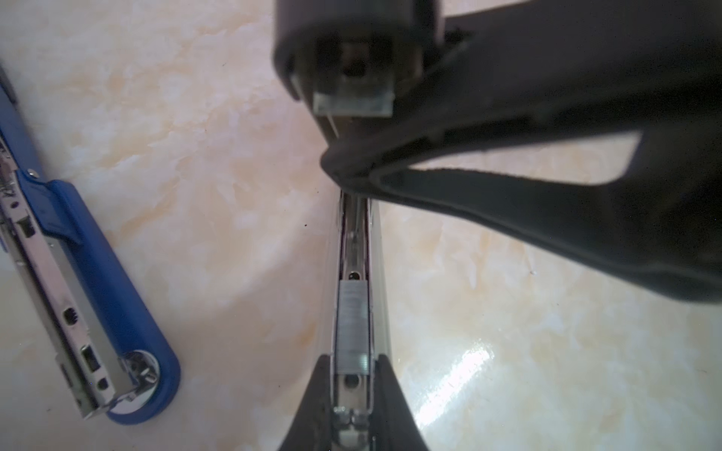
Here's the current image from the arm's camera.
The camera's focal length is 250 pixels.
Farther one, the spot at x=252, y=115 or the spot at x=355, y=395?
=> spot at x=252, y=115
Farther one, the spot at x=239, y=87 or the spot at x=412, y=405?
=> spot at x=239, y=87
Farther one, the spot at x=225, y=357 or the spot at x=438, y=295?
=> spot at x=438, y=295
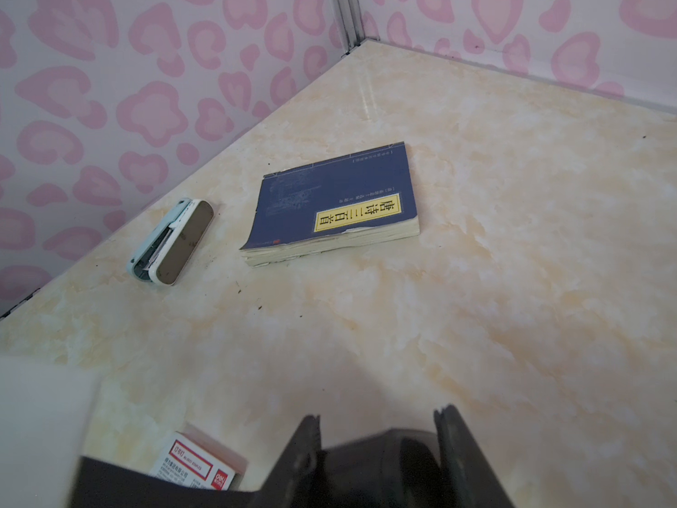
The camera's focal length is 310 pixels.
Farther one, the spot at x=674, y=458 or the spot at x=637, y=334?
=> spot at x=637, y=334
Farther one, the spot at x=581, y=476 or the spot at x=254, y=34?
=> spot at x=254, y=34
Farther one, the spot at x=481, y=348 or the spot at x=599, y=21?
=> spot at x=599, y=21
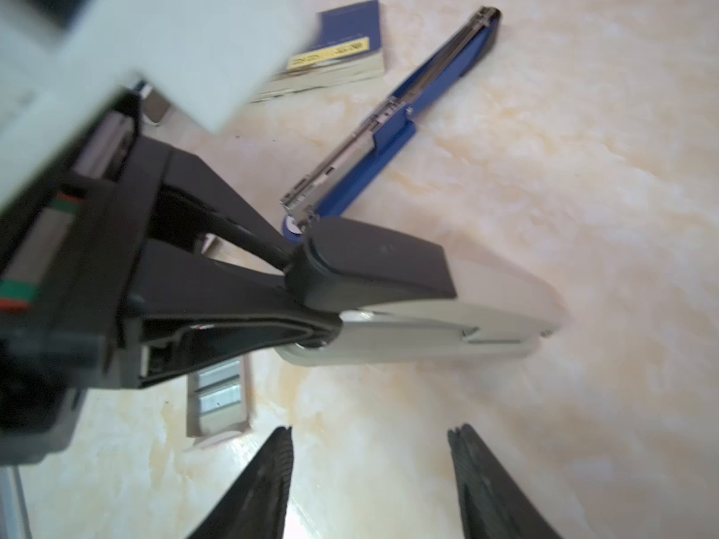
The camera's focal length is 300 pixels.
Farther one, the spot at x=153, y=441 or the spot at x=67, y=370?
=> spot at x=153, y=441
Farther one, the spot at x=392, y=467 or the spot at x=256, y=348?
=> spot at x=392, y=467
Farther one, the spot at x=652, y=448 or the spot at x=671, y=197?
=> spot at x=671, y=197
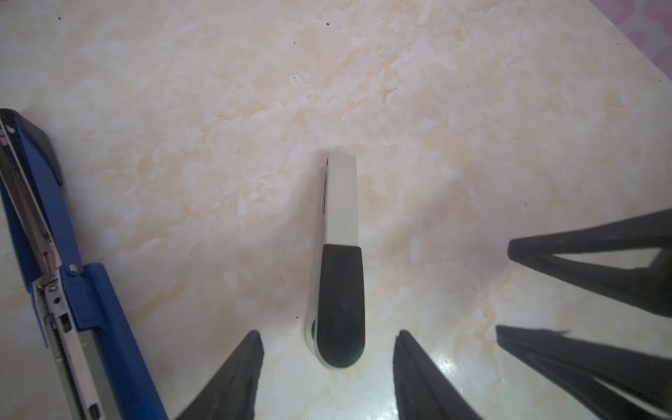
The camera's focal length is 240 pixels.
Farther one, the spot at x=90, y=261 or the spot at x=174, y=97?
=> spot at x=174, y=97
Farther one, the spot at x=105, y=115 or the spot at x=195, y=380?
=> spot at x=105, y=115
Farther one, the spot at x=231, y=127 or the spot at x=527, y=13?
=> spot at x=527, y=13
